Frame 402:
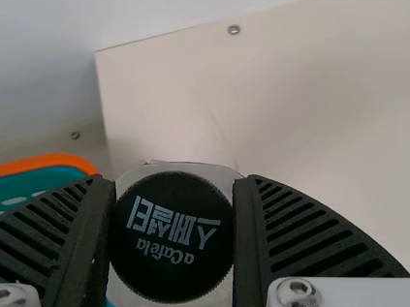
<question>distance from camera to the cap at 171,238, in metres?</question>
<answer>roughly 0.111 meters</answer>
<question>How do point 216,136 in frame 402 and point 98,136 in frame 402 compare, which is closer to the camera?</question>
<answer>point 216,136 in frame 402</answer>
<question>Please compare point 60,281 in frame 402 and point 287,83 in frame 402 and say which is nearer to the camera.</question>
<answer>point 60,281 in frame 402</answer>
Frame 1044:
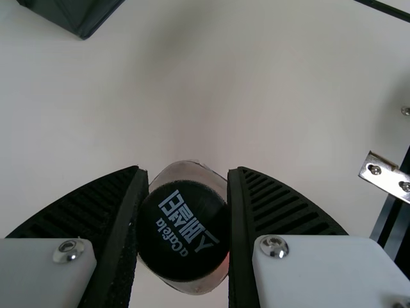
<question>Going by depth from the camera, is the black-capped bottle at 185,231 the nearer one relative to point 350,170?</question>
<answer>yes</answer>
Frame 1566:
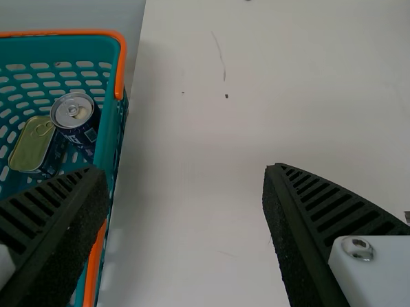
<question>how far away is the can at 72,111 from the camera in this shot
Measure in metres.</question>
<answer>roughly 0.333 meters</answer>
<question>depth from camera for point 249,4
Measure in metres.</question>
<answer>roughly 0.434 meters</answer>
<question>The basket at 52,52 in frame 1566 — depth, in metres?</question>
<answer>roughly 0.373 meters</answer>
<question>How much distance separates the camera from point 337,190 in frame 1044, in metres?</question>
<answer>roughly 0.301 meters</answer>
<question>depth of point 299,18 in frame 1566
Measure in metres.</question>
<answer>roughly 0.419 meters</answer>
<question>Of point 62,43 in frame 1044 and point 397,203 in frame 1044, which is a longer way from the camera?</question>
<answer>point 62,43 in frame 1044</answer>
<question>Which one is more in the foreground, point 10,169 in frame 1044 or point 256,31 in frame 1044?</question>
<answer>point 10,169 in frame 1044</answer>
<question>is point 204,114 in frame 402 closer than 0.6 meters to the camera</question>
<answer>yes</answer>
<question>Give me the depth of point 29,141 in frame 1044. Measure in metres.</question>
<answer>roughly 0.326 meters</answer>
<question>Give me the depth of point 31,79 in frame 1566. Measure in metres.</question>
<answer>roughly 0.411 meters</answer>
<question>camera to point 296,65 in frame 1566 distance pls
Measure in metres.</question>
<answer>roughly 0.378 meters</answer>
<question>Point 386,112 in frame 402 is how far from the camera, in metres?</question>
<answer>roughly 0.398 meters</answer>
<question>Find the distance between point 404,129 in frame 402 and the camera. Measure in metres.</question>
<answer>roughly 0.390 meters</answer>
